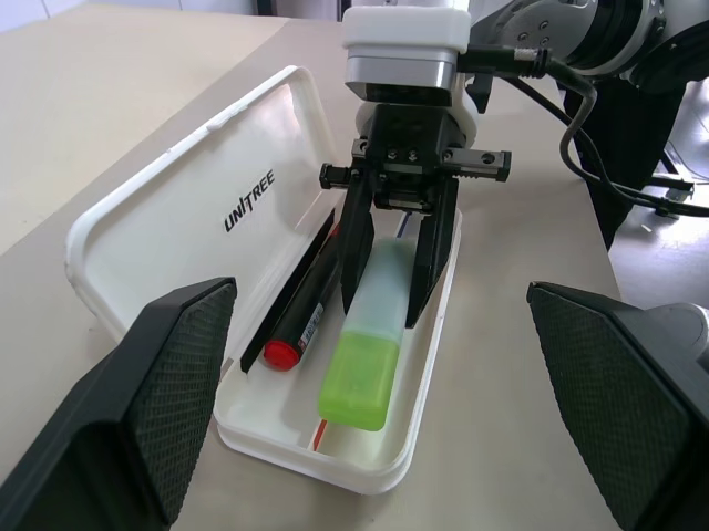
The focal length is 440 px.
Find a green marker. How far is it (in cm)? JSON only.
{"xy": [356, 393], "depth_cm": 16.5}
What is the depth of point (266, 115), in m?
0.218
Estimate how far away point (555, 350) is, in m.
0.090
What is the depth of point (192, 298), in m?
0.082
